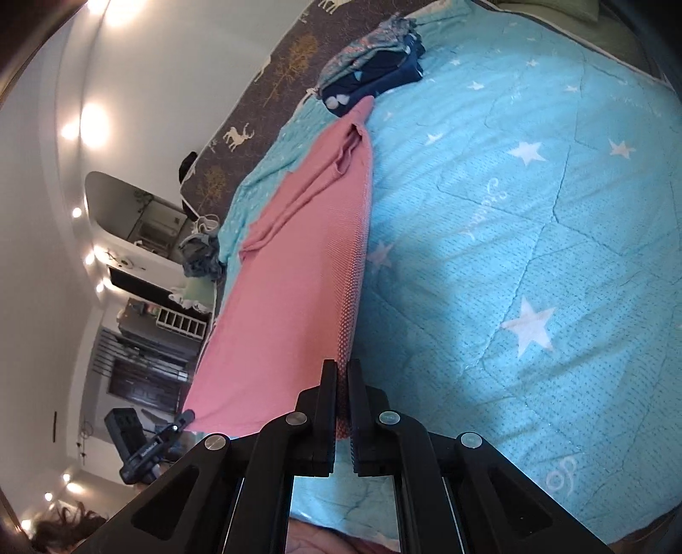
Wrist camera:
### distance camera the spot at pixel (402, 148)
Tell me briefly.
Roughly 0.244 m.

### Depth-wise, which is further back, the spot at pixel (230, 125) or the spot at pixel (182, 270)? Tell me briefly.
Farther: the spot at pixel (182, 270)

### At what distance from the camera does the spot at pixel (445, 138) appear? Tell me briefly.
Maybe 0.207 m.

### Can you tell how far the spot at pixel (500, 417) is from the camera? Tell me briefly.
0.099 m.

### How far does the spot at pixel (214, 149) lie from the point of view of this shot? Tell me briefly.
Approximately 1.303 m.

### How far is the spot at pixel (180, 363) from where the picture was taken? Tell me briefly.
Close to 4.130 m.

